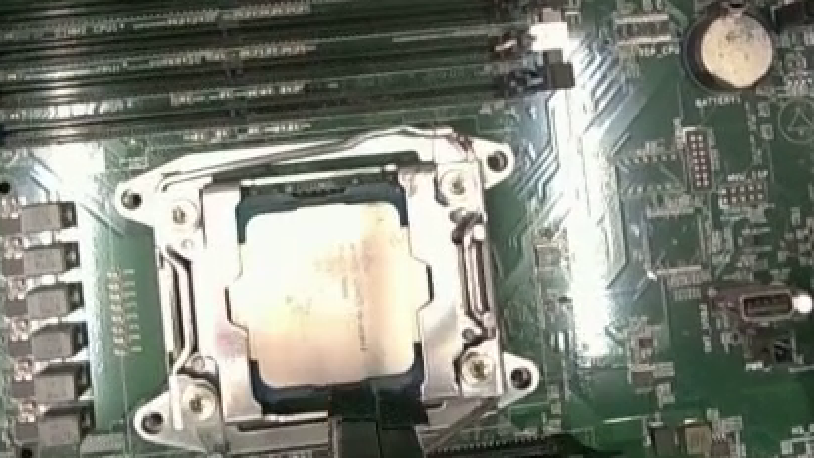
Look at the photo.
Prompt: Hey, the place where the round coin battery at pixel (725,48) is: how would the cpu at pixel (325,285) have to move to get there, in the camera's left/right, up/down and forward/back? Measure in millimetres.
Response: Right 106mm, up 60mm, forward 12mm

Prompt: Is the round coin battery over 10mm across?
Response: Yes

